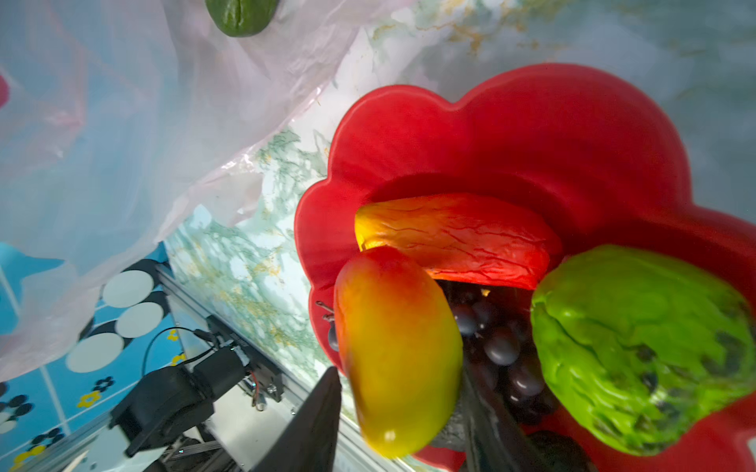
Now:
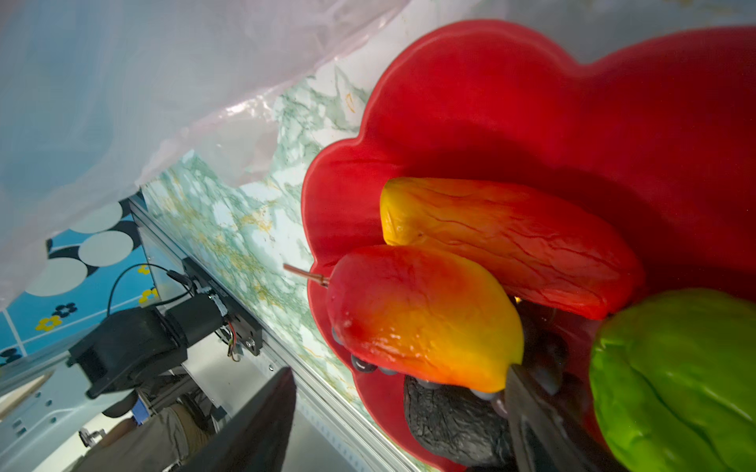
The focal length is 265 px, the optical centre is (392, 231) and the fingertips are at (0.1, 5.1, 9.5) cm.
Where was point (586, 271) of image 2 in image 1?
[508, 248]
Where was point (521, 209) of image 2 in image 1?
[457, 210]
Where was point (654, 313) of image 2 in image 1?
[562, 269]
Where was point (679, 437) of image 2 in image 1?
[578, 357]
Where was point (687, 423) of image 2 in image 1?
[581, 345]
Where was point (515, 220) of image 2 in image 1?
[451, 218]
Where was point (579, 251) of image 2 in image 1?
[499, 233]
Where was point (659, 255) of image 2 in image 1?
[572, 227]
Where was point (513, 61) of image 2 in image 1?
[415, 108]
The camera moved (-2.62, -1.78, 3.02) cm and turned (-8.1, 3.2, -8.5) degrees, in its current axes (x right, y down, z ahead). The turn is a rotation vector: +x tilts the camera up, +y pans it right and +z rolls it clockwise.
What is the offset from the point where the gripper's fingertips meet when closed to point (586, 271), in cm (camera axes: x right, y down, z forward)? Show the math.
Match in image 1: (508, 248)
Lens distortion: small
Without the rotation = (508, 248) rotated by (8.1, -3.2, 8.5) degrees = (490, 226)
Disparity in x = 490 − 586 = -96 px
Pixels from centre = 490 − 392 = 98 px
Depth = (focal length × move right − pixels from centre × move ahead) ÷ disparity = (265 × (-2.62) − 98 × 3.02) ÷ (-96) = (-694.3 − 295.96) ÷ (-96) = -990.26 ÷ (-96) = 10.3 cm
Right of the camera = (x − centre x) × depth ÷ focal length = (586 − 392) × 10.3 ÷ 265 = 7.5 cm
Down from the camera = (y − centre y) × depth ÷ focal length = (271 − 231) × 10.3 ÷ 265 = 1.6 cm
Offset = (right, down, depth) − fingertips = (7.5, 1.6, 10.3) − (0.1, 5.1, 9.5) = (7.4, -3.5, 0.8) cm
Between the fingers? no
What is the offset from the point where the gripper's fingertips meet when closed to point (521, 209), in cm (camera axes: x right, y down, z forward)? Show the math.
Match in image 1: (457, 210)
Lens distortion: small
Without the rotation = (457, 210) rotated by (8.1, -3.2, 8.5) degrees = (448, 181)
Disparity in x = 448 − 521 = -73 px
Pixels from centre = 448 − 392 = 56 px
Depth = (focal length × move right − pixels from centre × move ahead) ÷ disparity = (265 × (-2.62) − 56 × 3.02) ÷ (-73) = (-694.3 − 169.12) ÷ (-73) = -863.42 ÷ (-73) = 11.8 cm
Right of the camera = (x − centre x) × depth ÷ focal length = (521 − 392) × 11.8 ÷ 265 = 5.7 cm
Down from the camera = (y − centre y) × depth ÷ focal length = (209 − 231) × 11.8 ÷ 265 = -1.0 cm
Offset = (right, down, depth) − fingertips = (5.7, -1.0, 11.8) − (0.1, 5.1, 9.5) = (5.6, -6.1, 2.3) cm
Between the fingers? no
